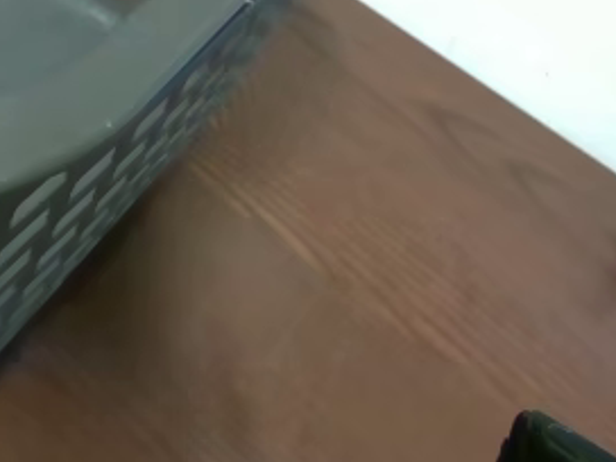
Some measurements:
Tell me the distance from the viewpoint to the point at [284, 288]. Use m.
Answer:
0.487 m.
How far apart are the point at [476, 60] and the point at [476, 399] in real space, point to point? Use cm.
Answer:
38.1 cm.
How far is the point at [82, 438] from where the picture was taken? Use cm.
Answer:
36.9 cm.
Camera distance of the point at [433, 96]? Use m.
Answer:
0.707 m.
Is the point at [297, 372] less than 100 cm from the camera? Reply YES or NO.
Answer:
YES.
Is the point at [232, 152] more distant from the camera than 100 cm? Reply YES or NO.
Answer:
NO.
